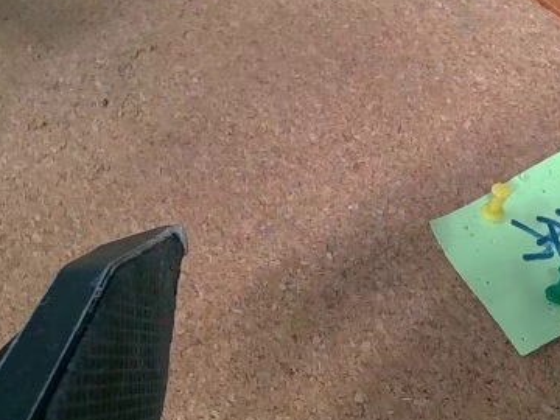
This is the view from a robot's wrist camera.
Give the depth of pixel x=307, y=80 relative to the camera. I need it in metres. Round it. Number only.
0.24
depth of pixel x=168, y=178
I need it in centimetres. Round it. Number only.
22
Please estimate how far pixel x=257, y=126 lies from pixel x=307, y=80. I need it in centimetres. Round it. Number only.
3
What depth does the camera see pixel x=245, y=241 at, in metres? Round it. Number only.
0.20
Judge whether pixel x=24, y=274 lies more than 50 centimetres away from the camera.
no
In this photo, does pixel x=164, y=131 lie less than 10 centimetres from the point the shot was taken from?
no
